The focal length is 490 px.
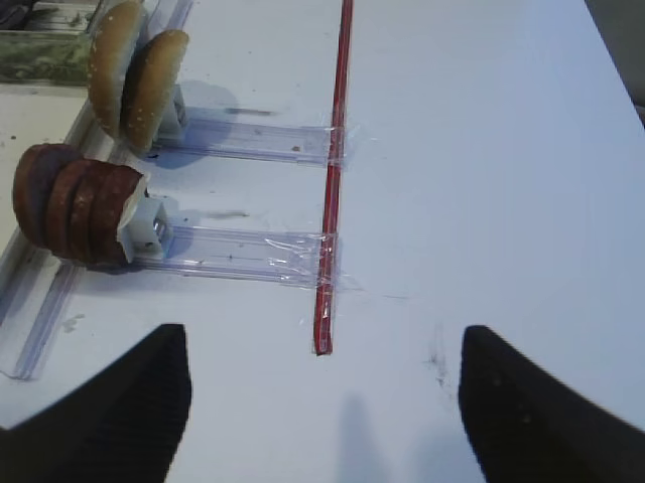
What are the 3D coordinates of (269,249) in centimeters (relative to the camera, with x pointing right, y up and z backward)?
(-3.9, -1.6, -34.0)

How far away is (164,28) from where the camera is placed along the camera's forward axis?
48.2 centimetres

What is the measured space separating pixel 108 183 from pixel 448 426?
0.24 metres

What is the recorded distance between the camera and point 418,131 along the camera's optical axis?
41.7cm

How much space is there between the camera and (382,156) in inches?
15.64

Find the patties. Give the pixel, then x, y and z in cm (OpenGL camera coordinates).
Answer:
(76, 206), at (-14.1, 1.1, -28.1)

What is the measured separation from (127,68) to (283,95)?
6.02 inches

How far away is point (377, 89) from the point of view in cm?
44.7

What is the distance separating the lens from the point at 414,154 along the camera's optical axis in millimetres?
401

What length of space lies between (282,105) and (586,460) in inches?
15.46

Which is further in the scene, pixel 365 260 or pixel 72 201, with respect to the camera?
pixel 365 260

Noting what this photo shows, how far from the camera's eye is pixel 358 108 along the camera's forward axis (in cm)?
43.0

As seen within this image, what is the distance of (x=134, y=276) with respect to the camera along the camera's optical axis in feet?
1.05

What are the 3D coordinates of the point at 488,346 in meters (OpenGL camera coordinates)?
(0.034, -0.025, -0.103)

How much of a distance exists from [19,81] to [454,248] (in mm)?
382

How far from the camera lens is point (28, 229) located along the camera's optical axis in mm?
278

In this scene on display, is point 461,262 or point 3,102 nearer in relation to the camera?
point 461,262

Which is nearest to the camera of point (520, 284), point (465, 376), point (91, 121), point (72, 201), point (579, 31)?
point (465, 376)
